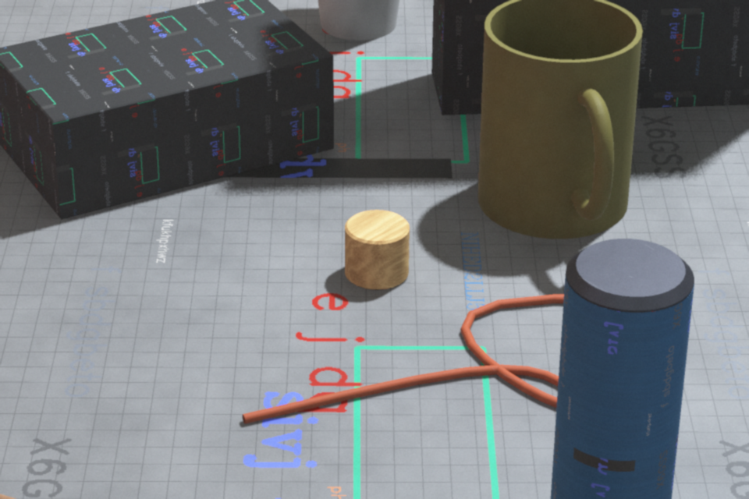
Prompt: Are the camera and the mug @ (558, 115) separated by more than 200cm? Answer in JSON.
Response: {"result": false}

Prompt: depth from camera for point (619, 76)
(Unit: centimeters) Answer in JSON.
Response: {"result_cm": 109}

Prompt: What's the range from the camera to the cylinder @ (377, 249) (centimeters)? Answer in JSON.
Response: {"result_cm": 107}

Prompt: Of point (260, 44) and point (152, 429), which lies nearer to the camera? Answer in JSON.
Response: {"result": "point (152, 429)"}

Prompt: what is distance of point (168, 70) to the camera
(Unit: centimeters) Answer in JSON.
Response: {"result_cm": 116}

